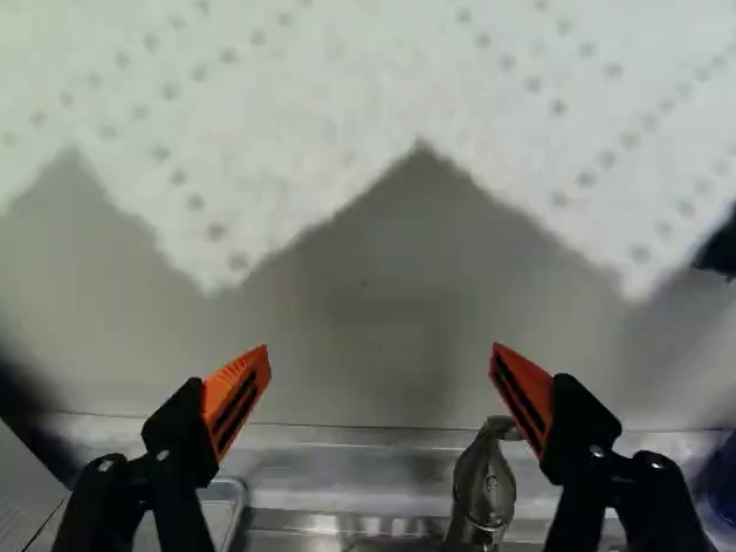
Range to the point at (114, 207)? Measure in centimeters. Estimated at 24.2 centimeters.
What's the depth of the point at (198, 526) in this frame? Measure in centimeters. I'd say 8.1 centimeters.
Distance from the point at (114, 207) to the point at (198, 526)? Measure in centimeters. I get 26.5 centimeters.
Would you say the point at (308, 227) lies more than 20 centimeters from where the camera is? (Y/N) Y.
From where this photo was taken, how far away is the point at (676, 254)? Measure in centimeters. It's 22.7 centimeters away.
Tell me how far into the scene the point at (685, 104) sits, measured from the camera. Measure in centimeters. Around 18.1 centimeters.
